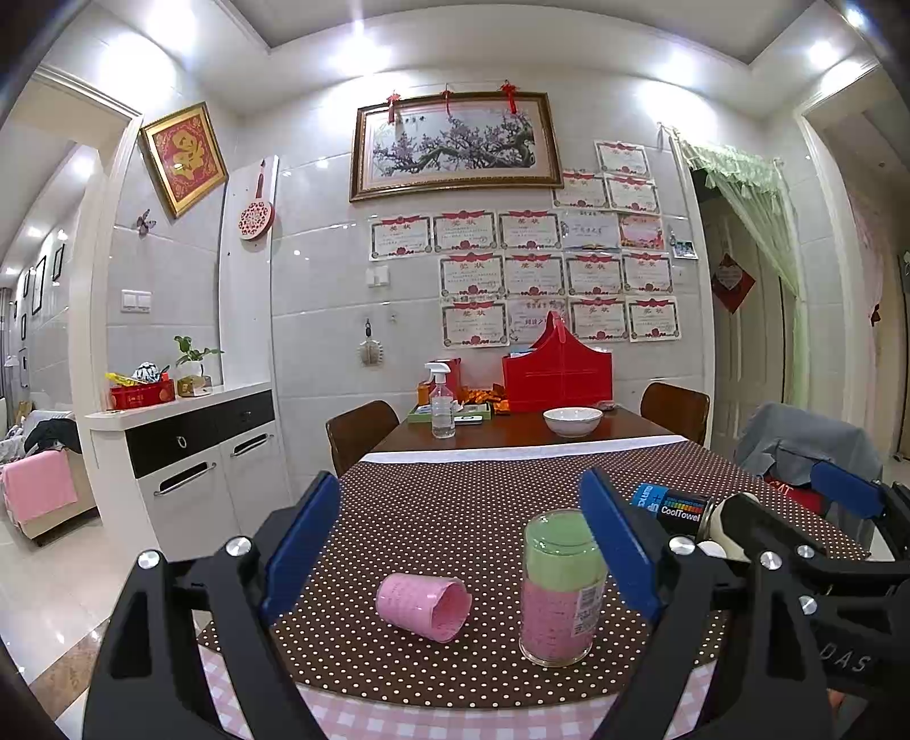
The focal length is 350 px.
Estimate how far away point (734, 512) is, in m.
0.097
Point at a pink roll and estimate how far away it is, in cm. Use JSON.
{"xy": [431, 607], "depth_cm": 25.9}
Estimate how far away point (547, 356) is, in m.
1.279
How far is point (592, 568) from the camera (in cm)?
20.9
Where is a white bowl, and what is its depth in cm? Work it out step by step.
Pixel: (570, 422)
Edges: (545, 422), (599, 422)
Span in pixels = 599 - 545 = 54 px
Physical span ≈ 15.1 cm
Depth = focal length × physical span / span in pixels = 350 × 15.1 / 54 = 97.9 cm
